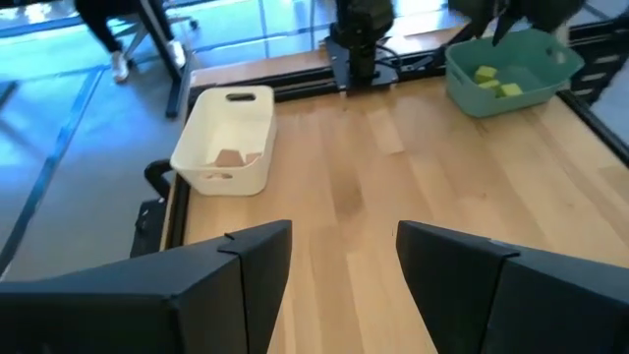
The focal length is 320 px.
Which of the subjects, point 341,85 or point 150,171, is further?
point 341,85

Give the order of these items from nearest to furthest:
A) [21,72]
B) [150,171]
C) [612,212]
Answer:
[612,212]
[150,171]
[21,72]

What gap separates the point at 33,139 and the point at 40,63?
109.0 centimetres

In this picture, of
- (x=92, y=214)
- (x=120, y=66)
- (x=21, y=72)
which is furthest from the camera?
(x=21, y=72)

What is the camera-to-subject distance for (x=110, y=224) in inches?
63.12

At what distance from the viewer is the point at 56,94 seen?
248.7 cm

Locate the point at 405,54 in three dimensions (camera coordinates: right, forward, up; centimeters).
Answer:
(20.0, 71.9, 28.4)

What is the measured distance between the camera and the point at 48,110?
7.763 feet

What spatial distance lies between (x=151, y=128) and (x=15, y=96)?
4.800 ft

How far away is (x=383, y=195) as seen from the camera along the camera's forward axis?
521 millimetres

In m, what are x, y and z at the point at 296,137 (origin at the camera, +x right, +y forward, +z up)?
(-0.041, 0.626, 0.084)

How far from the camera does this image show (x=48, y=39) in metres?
3.06

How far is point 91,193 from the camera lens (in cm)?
176.8

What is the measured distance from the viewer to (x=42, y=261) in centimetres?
150.8

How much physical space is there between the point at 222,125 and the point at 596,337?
63.4 cm

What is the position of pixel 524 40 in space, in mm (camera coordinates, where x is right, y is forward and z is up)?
(415, 631, 279)

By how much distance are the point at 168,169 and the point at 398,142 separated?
42.2 centimetres

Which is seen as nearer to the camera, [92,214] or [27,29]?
[92,214]

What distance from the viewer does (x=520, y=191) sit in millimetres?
497

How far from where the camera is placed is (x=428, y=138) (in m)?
0.59

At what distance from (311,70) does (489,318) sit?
2.352 feet

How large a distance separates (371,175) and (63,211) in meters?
1.87

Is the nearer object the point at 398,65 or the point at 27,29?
the point at 398,65
